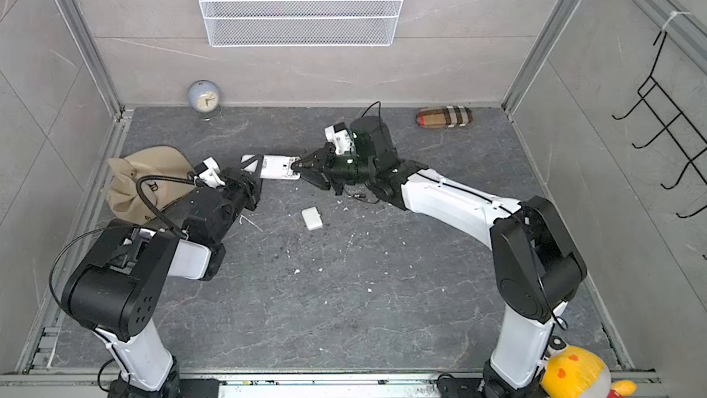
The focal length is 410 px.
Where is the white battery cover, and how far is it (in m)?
(312, 218), 0.990 m
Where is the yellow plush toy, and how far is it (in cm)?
(578, 380), 70.9 cm
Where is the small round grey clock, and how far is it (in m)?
(204, 95), 1.160 m
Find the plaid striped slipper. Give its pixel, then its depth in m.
(452, 116), 1.162 m
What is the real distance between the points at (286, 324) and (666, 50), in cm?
88.3
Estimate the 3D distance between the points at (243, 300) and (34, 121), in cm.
59.2
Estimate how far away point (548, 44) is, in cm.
106.9
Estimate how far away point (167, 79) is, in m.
1.184
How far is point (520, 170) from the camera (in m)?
1.093
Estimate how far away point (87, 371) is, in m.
0.795
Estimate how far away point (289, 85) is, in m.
1.199
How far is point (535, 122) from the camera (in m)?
1.178
